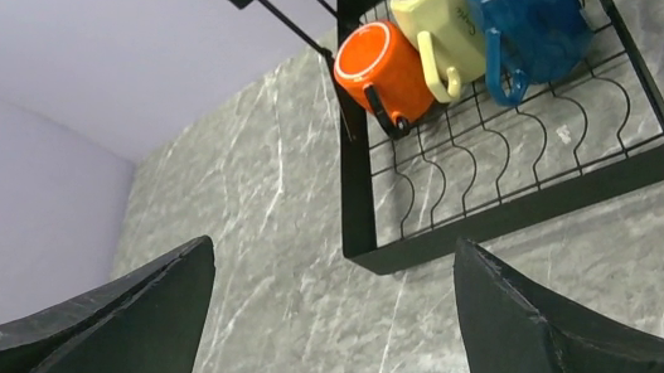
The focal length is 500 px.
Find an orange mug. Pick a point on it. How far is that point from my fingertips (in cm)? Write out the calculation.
Where the fingertips would meet: at (331, 251), depth ≈ 14.9 cm
Orange mug: at (377, 66), depth ≈ 48.8 cm
Forward = object depth - fingertip depth = 48.8 - 14.9 = 33.9 cm
Right of the fingertips ≈ 3.3 cm
Down from the fingertips ≈ -14.1 cm
Total distance = √(forward² + right² + down²) = √(33.9² + 3.3² + (-14.1)²) = 36.9 cm
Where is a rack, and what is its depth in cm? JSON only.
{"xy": [485, 170], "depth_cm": 49.2}
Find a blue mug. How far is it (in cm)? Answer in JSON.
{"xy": [522, 0], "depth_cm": 38.5}
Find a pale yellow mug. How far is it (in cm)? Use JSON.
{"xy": [427, 3], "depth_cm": 44.2}
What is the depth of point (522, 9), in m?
0.39
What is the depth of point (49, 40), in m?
0.81
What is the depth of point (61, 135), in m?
0.99
